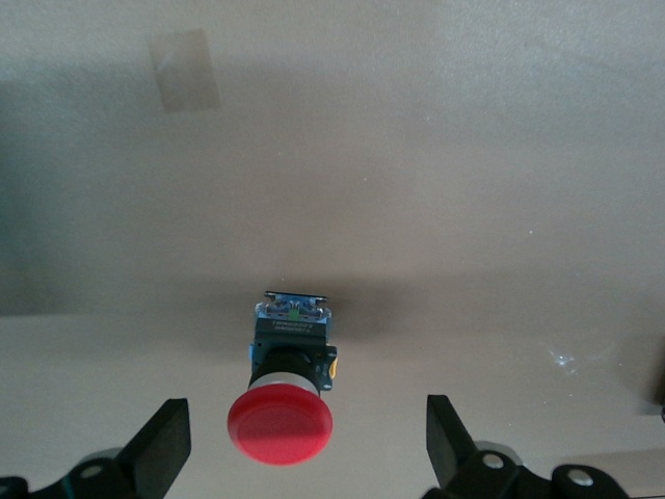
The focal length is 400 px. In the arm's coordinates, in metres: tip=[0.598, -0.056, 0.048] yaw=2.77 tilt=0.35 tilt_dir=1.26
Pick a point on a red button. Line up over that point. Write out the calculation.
Red button: at (281, 425)
Going straight down, the gripper lands at: (310, 406)
Gap right in the image ≈ -0.010 m
Gap up in the image ≈ 0.009 m (measured in the arm's xy plane; from this camera angle, the point appears below the landing spot)
Image right, in the arm's axes = (cos(yaw), sin(yaw)) = (cos(2.77), sin(2.77)) = (-0.932, 0.363)
Image up, in the arm's axes = (-sin(yaw), cos(yaw)) = (-0.363, -0.932)
Move = gap right × image right + gap up × image up = -0.010 × (-0.932, 0.363) + 0.009 × (-0.363, -0.932) = (0.006, -0.012) m
Target = tip + move = (0.598, -0.056) + (0.006, -0.012) = (0.604, -0.068) m
Distance to move = √(0.006² + (-0.012)²) = 0.013 m
Lined up before moving (within 0.02 m)? 0.013 < 0.02, so yes
